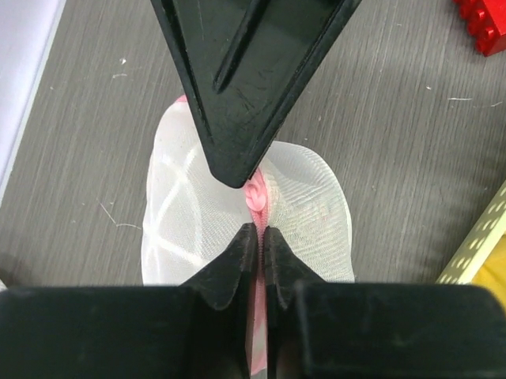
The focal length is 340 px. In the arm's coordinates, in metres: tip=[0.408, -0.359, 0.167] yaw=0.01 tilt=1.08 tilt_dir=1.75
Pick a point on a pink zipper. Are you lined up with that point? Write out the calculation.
Pink zipper: pixel (254, 187)
Spot straight below the gripper: (312, 242)
Offset right in the picture ≈ 0.004 m
Offset up in the picture ≈ 0.017 m
Picture right, in the arm's axes = (cos(yaw), sin(yaw)) = (cos(0.01), sin(0.01)) = (1.000, 0.010)
Picture up, in the arm's axes = (-sin(yaw), cos(yaw)) = (-0.010, 1.000)
Move = offset right × picture right + offset up × picture up = 0.004 × (1.000, 0.010) + 0.017 × (-0.010, 1.000) = (0.004, 0.017) m
Goal = tip + move = (0.408, -0.359) + (0.004, 0.017) = (0.412, -0.342) m
Length of the move = √(0.004² + 0.017²) = 0.017 m
Lined up (within 0.02 m)? 0.017 < 0.02, so yes
